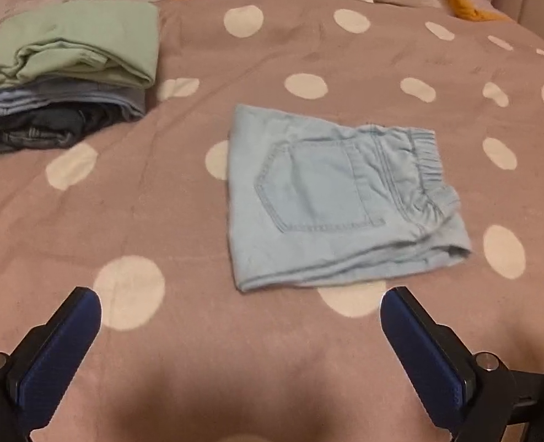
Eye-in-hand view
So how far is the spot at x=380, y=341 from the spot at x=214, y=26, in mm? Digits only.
519
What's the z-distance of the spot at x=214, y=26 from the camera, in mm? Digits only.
495
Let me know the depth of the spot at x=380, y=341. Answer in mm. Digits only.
256
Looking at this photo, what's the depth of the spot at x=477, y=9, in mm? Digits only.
635
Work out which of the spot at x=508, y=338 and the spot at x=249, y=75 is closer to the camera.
spot at x=508, y=338
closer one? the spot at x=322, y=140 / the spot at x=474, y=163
spot at x=322, y=140
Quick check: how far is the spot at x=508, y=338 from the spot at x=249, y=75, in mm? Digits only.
481
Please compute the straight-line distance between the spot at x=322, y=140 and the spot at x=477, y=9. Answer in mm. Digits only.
727
